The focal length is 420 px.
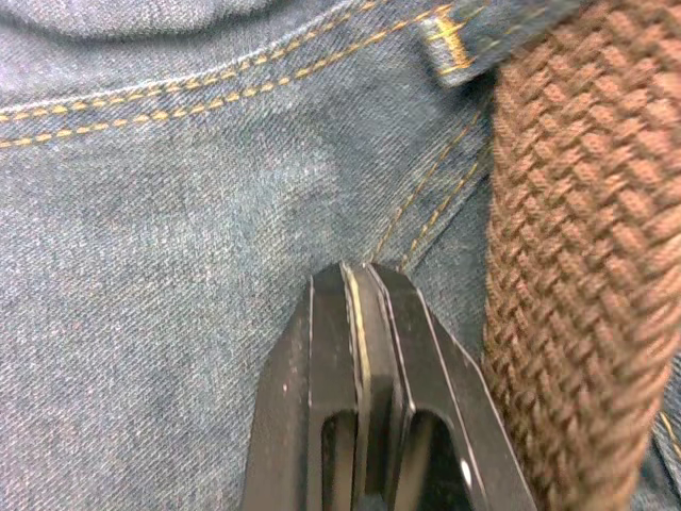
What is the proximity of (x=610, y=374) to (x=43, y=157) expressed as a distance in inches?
4.44

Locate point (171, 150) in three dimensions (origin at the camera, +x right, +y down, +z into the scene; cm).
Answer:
(-3.6, -2.3, 8.9)

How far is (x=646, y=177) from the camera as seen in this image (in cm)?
6.2

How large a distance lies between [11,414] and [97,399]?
0.055 feet

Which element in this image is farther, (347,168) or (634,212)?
(347,168)

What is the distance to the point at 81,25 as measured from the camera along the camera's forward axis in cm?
9.0

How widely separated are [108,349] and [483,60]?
0.10 metres

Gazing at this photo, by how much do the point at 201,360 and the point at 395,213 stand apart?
53mm

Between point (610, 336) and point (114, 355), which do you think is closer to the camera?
point (610, 336)

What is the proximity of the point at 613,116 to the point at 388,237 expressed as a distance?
47mm

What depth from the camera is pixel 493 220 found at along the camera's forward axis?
0.289ft

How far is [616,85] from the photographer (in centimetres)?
6.7

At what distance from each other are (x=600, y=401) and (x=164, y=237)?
8.7cm

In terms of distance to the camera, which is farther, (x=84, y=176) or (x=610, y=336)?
(x=84, y=176)

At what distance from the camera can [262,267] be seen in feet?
0.30

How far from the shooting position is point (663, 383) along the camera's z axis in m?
0.06

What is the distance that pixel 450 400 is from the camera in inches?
2.28

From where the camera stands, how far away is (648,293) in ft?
0.20

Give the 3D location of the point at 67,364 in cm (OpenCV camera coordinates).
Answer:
(-5.7, 2.3, 8.7)

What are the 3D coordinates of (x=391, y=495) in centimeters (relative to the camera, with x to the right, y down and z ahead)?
(0.7, 3.5, 6.1)

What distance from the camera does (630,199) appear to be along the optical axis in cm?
6.3
